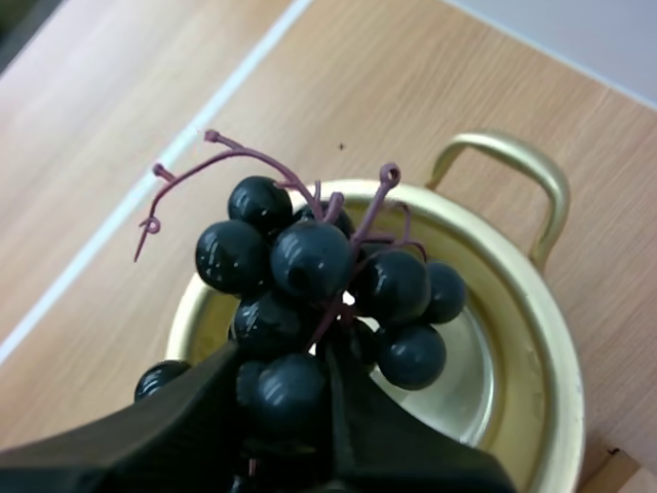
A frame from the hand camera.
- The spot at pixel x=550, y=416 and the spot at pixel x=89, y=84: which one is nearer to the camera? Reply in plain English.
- It looks like the spot at pixel x=550, y=416 is nearer.
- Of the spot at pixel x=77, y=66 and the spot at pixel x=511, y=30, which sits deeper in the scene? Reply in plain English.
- The spot at pixel x=77, y=66 is more distant.
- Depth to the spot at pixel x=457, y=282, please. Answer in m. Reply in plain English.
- Depth: 0.125 m.
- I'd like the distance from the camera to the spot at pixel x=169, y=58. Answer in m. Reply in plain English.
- 0.324 m from the camera.
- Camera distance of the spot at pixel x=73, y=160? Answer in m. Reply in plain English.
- Maybe 0.332 m.
